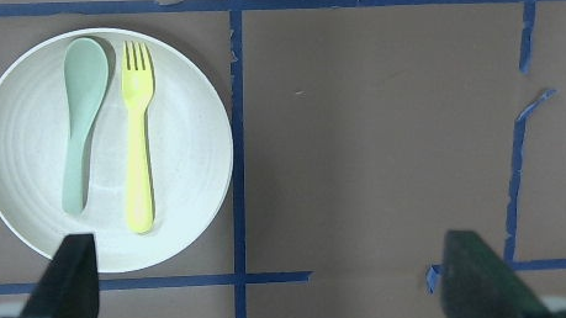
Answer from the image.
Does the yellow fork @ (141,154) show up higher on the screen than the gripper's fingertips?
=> Yes.
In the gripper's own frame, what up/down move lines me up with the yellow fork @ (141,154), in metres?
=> You'd move 0.063 meters down.
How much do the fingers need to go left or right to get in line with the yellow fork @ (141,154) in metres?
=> Probably 0.088 meters left.
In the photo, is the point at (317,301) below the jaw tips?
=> Yes.
